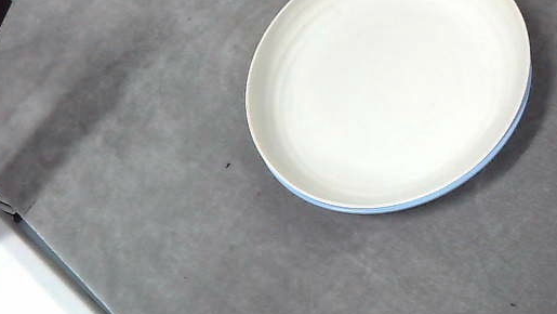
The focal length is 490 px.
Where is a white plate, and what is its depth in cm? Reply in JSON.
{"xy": [387, 86], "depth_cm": 37.3}
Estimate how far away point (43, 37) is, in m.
0.557
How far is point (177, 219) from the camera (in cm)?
40.5
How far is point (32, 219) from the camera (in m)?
0.462
